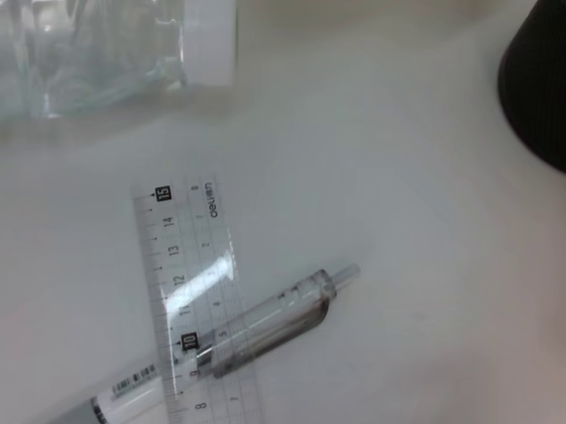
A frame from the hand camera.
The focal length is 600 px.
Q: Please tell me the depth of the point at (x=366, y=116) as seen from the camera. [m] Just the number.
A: 0.236
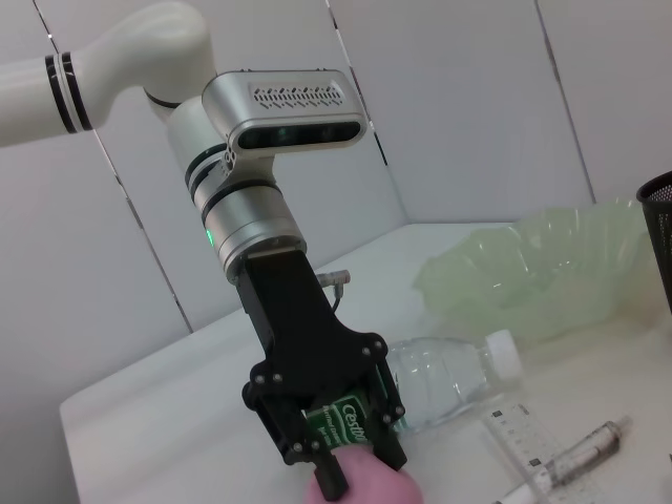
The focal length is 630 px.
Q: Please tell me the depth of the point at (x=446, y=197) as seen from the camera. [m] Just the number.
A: 0.977
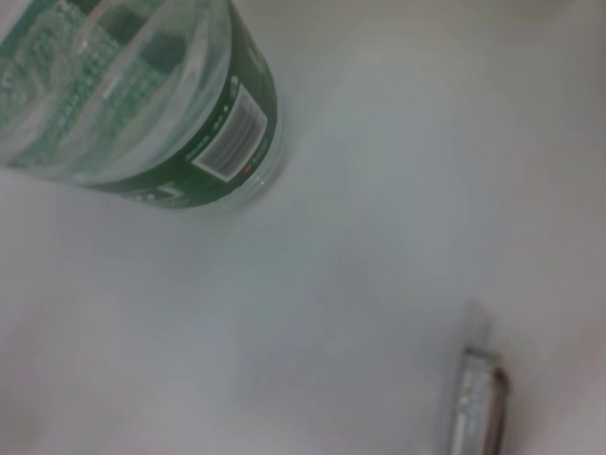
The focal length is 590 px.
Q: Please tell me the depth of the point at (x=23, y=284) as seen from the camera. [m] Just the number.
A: 0.208
